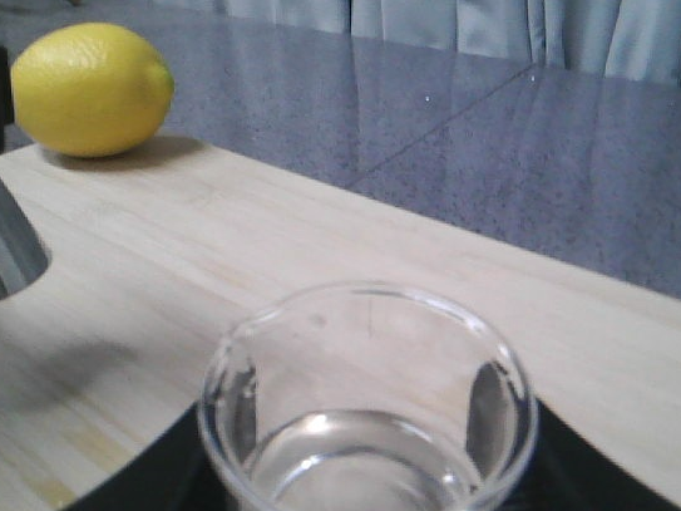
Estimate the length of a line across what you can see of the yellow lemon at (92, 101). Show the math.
Real span ≈ 6.6 cm
Edges: (92, 23), (92, 156)
Span in pixels = 156 − 23 = 133 px
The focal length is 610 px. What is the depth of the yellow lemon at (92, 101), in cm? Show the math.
Depth = focal length × real span ÷ span in pixels = 610 × 6.6 ÷ 133 = 30.3 cm
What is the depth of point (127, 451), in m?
0.167
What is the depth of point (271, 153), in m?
0.389
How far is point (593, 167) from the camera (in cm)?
36.8
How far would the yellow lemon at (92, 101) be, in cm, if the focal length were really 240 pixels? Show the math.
Depth = focal length × real span ÷ span in pixels = 240 × 6.6 ÷ 133 = 11.9 cm
